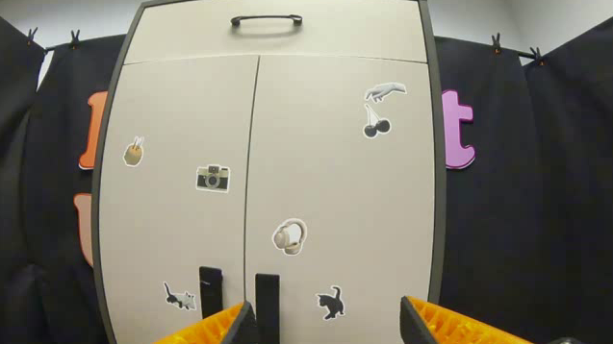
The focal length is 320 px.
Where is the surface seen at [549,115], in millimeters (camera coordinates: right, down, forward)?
(927, -233, 889)

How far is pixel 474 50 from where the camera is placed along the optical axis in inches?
38.65

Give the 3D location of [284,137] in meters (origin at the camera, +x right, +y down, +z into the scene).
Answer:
(-0.031, -0.054, 0.425)

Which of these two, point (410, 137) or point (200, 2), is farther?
point (200, 2)

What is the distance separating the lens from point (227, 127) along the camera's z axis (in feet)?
1.434

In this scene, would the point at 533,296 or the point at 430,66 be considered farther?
the point at 533,296

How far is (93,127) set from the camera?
0.809 meters

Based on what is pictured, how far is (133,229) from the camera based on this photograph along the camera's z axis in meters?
0.420

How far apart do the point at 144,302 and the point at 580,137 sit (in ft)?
4.333

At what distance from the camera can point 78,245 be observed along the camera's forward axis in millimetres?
771

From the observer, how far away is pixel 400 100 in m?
0.419

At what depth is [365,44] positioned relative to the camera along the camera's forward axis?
46.0cm

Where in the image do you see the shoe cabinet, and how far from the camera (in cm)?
(271, 216), 40.5 cm

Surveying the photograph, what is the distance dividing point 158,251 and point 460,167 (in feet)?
2.843

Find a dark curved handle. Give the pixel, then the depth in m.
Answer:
(266, 18), 0.482 m

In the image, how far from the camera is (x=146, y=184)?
0.429 metres

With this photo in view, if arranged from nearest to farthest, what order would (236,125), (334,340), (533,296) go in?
1. (334,340)
2. (236,125)
3. (533,296)

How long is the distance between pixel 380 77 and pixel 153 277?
493mm

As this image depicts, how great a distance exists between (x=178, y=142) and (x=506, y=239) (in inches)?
39.08
